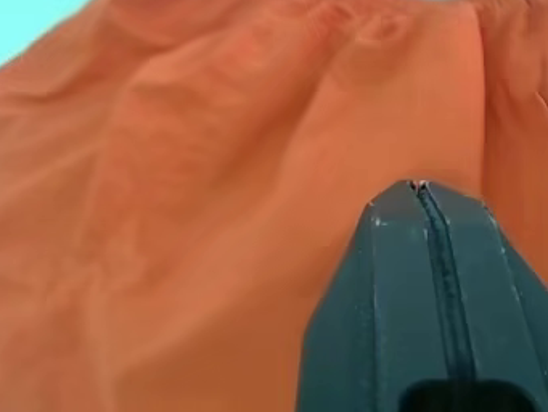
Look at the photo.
the surface at x=288, y=181 depth (from camera) = 0.256 metres.
distance from camera to the surface at x=108, y=203 = 0.313 metres.
3D distance between the surface at x=534, y=362 and the surface at x=315, y=53 = 0.266 metres.
the surface at x=270, y=203 camera depth = 0.254 metres.
estimated 3D distance, the surface at x=108, y=203 to the surface at x=481, y=211 = 0.258 metres.
estimated 3D distance, the surface at x=288, y=181 to the surface at x=270, y=203 = 0.012 metres.
measured depth of the surface at x=534, y=362 = 0.060 metres.
